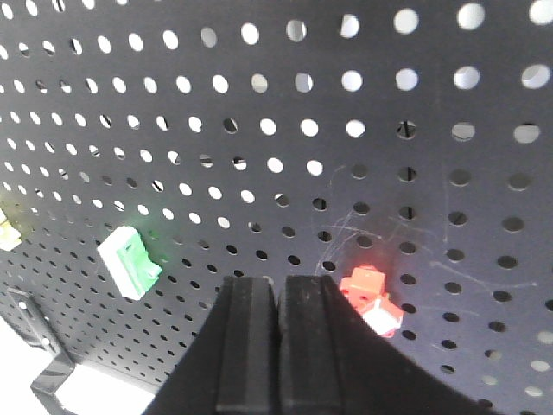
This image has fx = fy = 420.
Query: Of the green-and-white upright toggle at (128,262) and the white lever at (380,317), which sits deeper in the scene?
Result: green-and-white upright toggle
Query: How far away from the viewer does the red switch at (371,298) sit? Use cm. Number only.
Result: 18
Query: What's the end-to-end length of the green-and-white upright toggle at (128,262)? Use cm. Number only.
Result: 4
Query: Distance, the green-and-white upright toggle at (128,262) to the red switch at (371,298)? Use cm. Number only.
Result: 13
